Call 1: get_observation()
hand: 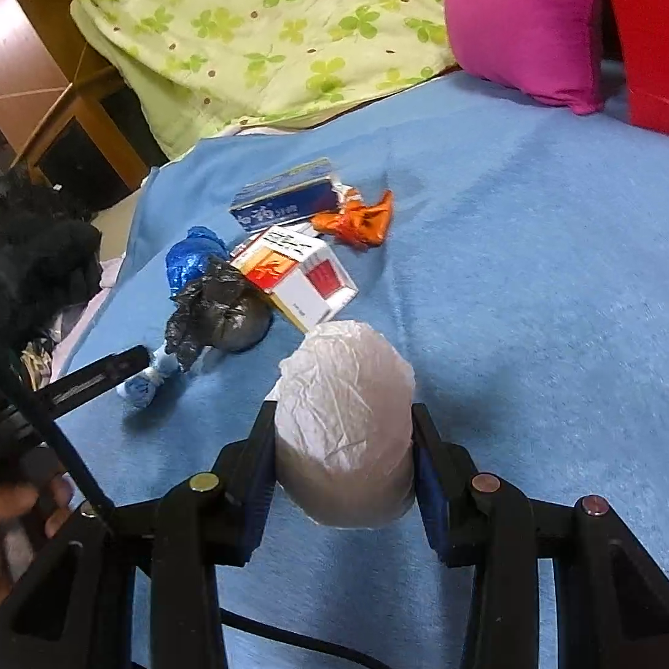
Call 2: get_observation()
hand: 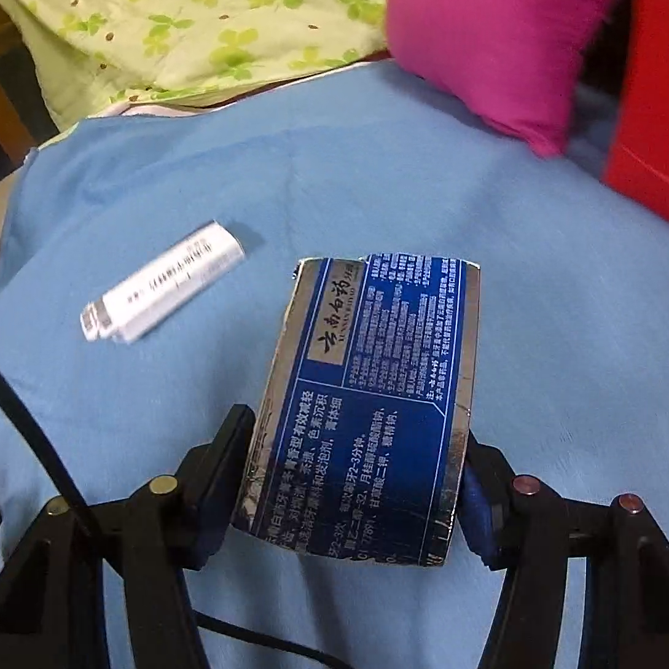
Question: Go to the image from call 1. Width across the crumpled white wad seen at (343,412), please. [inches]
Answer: 1.5

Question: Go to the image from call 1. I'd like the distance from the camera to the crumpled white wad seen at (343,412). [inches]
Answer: 3.7

